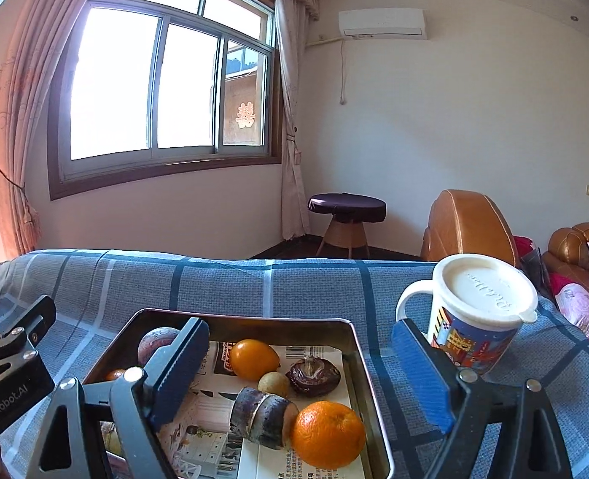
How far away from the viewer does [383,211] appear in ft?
6.01

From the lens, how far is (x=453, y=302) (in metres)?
0.15

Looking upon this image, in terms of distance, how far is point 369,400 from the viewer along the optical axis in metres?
0.14

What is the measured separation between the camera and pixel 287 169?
2256mm

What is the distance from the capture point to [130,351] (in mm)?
181

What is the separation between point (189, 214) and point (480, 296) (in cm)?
156.7

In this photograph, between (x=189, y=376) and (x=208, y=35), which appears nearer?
(x=189, y=376)

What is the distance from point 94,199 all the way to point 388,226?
2.25 metres

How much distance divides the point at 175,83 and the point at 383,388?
1.75 meters

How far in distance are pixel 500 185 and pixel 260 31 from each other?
8.249ft

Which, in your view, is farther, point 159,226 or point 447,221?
point 159,226

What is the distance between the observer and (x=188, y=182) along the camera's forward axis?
1.45 meters

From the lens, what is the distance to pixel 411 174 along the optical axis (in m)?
2.05

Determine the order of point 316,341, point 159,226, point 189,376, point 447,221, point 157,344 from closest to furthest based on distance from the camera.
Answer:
point 189,376 → point 157,344 → point 316,341 → point 447,221 → point 159,226

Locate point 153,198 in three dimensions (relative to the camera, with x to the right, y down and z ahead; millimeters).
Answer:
(-769, -231, 1257)

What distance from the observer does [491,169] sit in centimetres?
167.5

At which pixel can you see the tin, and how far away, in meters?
(367, 386), 0.146 meters

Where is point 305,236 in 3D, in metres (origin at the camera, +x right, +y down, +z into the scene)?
(0.113, -0.033, 2.573)
